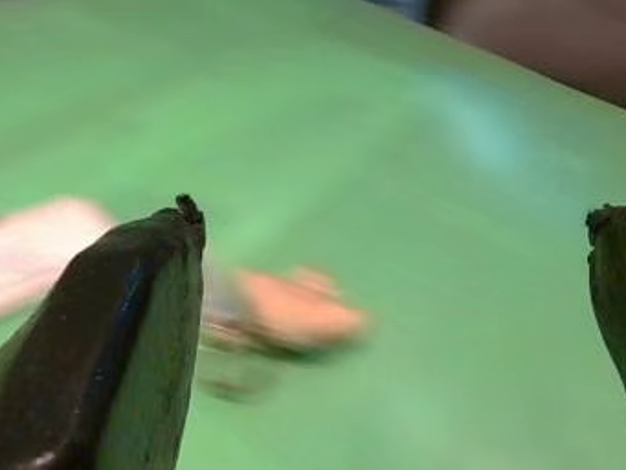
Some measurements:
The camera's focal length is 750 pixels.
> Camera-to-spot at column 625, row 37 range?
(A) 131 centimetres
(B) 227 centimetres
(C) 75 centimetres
(C)
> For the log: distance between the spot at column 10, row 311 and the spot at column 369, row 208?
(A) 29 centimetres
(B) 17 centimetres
(B)
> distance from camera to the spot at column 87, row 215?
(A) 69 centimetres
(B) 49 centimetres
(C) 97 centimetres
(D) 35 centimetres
(D)
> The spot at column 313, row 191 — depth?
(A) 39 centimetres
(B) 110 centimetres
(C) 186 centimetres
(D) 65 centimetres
(A)
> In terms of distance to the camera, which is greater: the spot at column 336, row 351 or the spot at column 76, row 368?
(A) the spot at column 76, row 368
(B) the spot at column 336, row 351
(B)
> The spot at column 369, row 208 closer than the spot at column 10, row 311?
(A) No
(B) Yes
(A)
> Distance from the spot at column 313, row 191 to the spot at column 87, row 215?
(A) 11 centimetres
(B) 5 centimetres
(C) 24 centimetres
(A)
